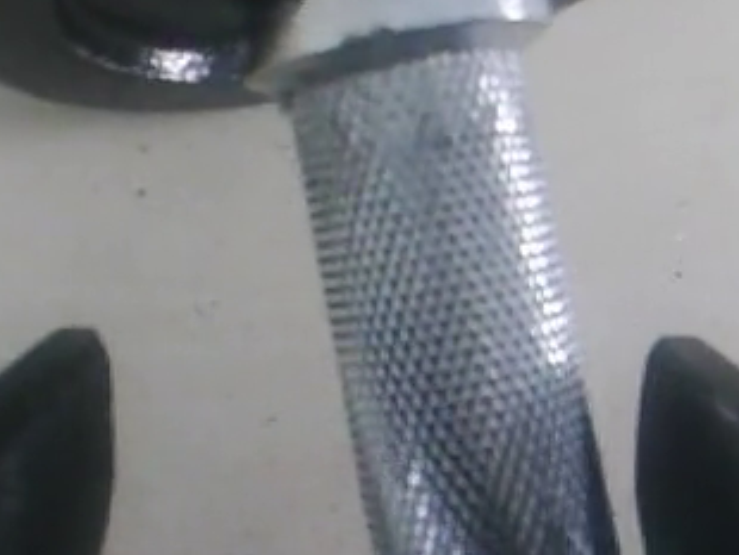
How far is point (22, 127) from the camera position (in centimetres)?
16.0

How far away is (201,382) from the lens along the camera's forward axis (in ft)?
0.55

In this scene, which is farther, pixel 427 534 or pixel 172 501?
pixel 172 501

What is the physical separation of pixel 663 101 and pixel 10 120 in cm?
10.7

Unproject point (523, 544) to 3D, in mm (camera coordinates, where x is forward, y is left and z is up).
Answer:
(102, -13, -22)

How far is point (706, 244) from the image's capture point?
199 mm

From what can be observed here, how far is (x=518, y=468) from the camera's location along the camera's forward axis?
0.335 feet

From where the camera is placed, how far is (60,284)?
16.1cm

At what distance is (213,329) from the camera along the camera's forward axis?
0.17m

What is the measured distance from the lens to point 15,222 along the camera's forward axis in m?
0.16

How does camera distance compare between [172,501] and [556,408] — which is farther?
[172,501]

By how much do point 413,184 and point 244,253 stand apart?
0.07m

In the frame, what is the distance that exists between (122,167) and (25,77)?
46mm

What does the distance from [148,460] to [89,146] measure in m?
0.04

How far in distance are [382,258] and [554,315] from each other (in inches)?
0.65

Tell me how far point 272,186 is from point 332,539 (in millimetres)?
51

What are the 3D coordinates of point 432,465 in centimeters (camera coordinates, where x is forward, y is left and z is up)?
(10.3, -0.5, -1.6)

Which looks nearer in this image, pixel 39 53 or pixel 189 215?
pixel 39 53

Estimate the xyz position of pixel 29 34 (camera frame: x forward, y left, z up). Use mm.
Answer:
(109, 32, 23)

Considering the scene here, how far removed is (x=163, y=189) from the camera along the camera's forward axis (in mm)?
167

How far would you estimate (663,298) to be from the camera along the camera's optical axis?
0.20 meters
